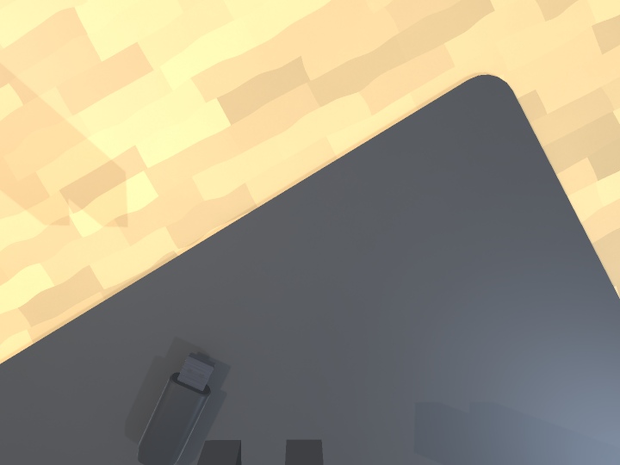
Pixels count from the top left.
Q1. Find the real distance, not the image one, between the spot at pixel (119, 167) and the plug at (176, 412). Report lengths in millimeters. No need to be exact. Write numbers in words.
A1. one hundred five millimetres

Q2. What is the distance between the spot at pixel (21, 190) and the spot at pixel (54, 287), measured point to point, in millimeters? No need to be exact. Write numbers in words.
A2. forty-two millimetres

Q3. Roughly how far is the spot at pixel (381, 362) from the spot at pixel (163, 254) in the actual scene, in millimeters? No need to be exact. Write numbers in words.
A3. one hundred five millimetres

Q4. What's the z-distance of the plug at (176, 412) from the camera, in millimeters? No need to be exact. Write numbers in words.
A4. one hundred ninety-three millimetres

Q5. depth from camera for the spot at pixel (119, 167)
Report lengths in millimeters. No need to be exact. Write numbers in words.
A5. one hundred eighty-eight millimetres

